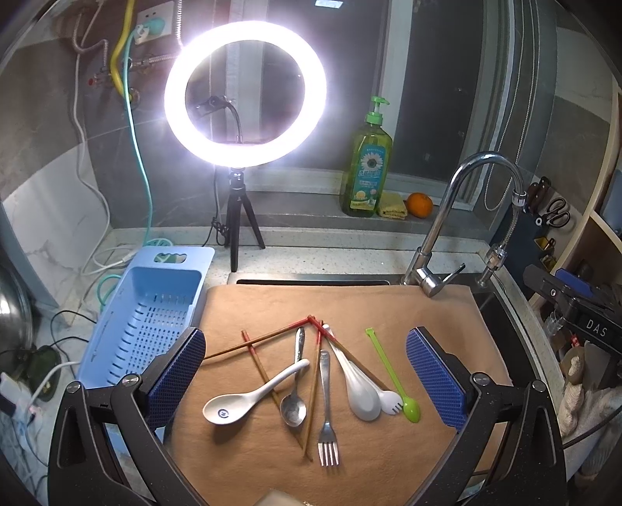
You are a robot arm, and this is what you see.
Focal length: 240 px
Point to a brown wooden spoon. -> This image doesn't seem to have a brown wooden spoon in it.
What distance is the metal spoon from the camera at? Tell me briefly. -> 276 mm or so.
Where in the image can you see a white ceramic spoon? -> column 233, row 404
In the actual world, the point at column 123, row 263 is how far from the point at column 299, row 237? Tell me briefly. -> Best guess: 425 mm.
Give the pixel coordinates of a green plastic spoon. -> column 392, row 377
